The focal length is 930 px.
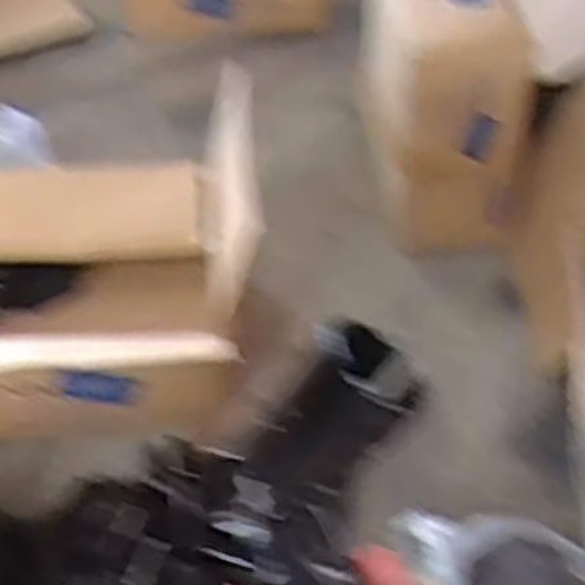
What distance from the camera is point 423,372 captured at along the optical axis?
1.01 metres

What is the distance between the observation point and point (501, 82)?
1.02m

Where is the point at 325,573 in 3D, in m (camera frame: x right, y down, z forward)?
(0.010, 0.081, 0.266)

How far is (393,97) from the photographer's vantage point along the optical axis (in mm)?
1105

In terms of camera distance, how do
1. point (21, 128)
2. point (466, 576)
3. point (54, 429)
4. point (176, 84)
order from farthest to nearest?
point (176, 84)
point (21, 128)
point (54, 429)
point (466, 576)

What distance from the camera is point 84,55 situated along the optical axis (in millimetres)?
1489

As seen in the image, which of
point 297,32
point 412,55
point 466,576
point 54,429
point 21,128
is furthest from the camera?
point 297,32

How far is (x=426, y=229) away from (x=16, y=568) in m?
0.61

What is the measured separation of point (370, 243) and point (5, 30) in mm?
747

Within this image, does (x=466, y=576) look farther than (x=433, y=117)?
No

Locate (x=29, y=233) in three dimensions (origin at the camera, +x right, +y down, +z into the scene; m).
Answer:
(-0.281, -0.063, 1.011)

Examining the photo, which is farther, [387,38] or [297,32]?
[297,32]

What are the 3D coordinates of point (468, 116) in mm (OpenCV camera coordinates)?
(200, -200, 1045)

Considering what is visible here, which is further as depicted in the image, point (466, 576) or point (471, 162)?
point (471, 162)

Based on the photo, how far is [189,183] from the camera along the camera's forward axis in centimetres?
105.9

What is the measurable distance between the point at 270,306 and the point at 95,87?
57.8 cm

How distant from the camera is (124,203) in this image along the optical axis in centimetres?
104.8

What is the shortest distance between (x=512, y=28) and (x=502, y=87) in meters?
0.07

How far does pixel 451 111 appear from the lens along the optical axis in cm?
104.1

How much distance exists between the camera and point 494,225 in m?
1.11

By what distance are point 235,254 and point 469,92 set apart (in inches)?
13.86

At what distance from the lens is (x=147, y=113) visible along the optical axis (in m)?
1.41

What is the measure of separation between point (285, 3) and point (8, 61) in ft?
1.52
